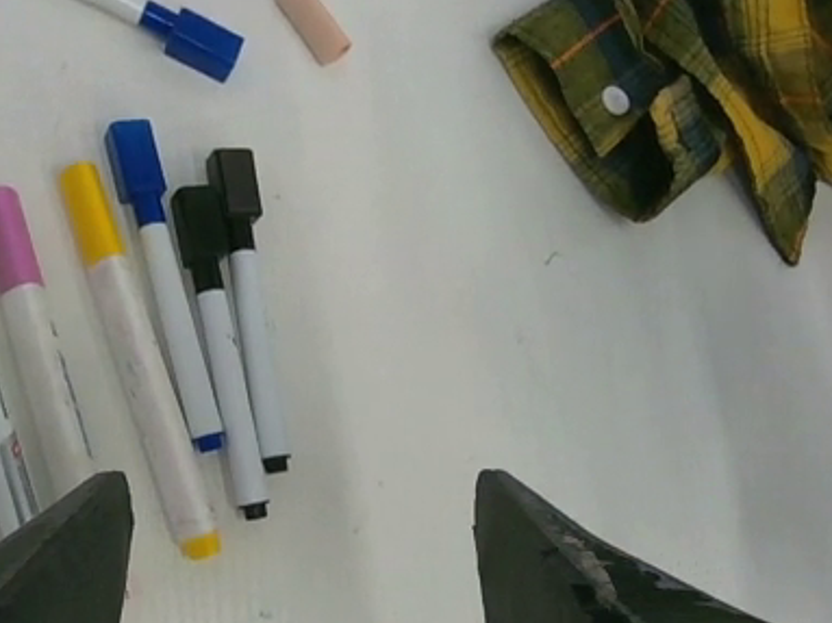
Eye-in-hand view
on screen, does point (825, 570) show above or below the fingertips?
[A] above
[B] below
B
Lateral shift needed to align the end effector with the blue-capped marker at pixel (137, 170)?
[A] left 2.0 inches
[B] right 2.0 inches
A
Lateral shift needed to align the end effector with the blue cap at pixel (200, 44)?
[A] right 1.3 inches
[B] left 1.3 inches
B
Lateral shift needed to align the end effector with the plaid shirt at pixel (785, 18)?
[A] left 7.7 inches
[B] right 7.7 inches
B
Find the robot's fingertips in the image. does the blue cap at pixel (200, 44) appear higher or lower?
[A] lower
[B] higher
B
